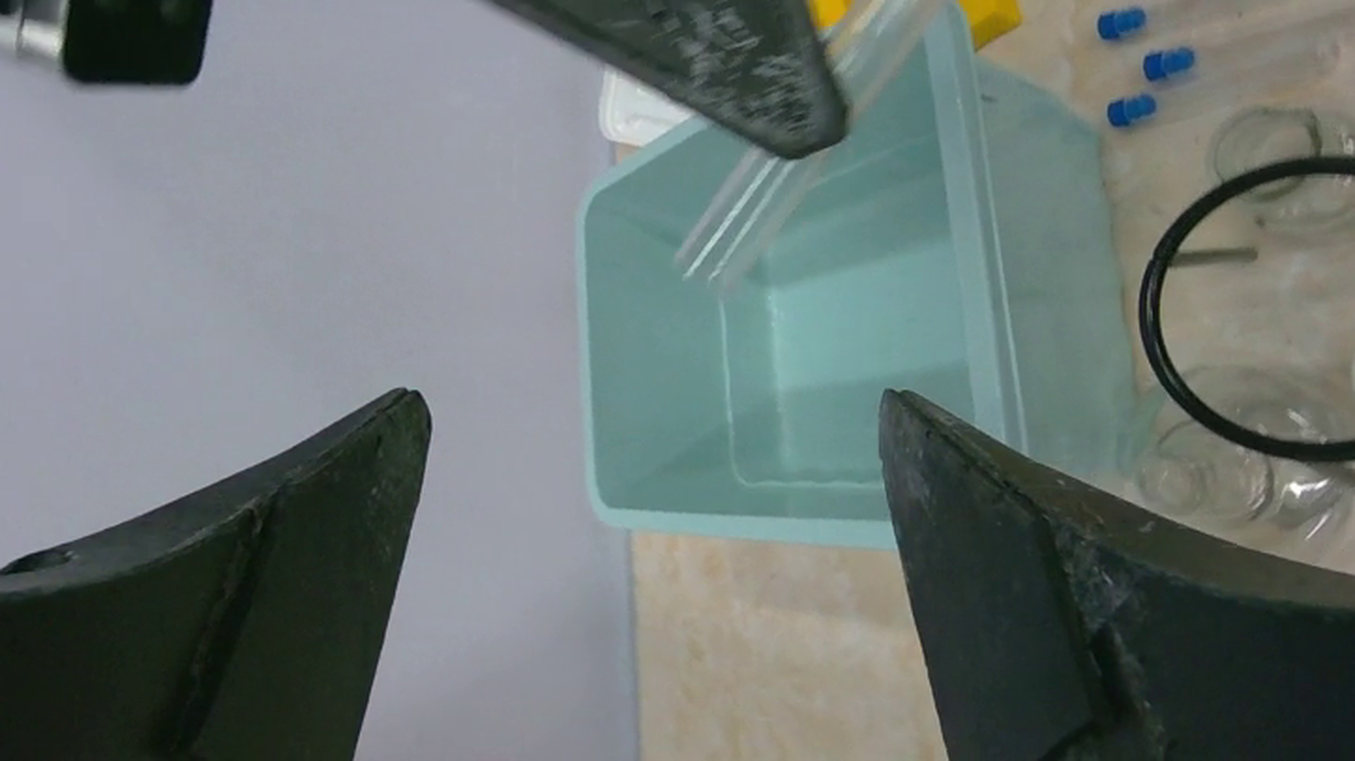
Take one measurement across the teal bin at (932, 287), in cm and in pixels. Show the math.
Physical span ≈ 29.3 cm
Edge pixels: (581, 331), (1112, 247)
Apparent span = sqrt((1112 - 581)^2 + (331 - 247)^2) = 538 px
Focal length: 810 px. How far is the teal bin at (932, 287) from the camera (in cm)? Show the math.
Distance = focal length * physical span / apparent span = 810 * 29.3 / 538 = 44.1 cm
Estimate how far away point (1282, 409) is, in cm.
32.2
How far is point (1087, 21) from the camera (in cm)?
39.6
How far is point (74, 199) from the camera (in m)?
0.569
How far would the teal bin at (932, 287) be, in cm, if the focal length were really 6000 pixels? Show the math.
Distance = focal length * physical span / apparent span = 6000 * 29.3 / 538 = 326.8 cm
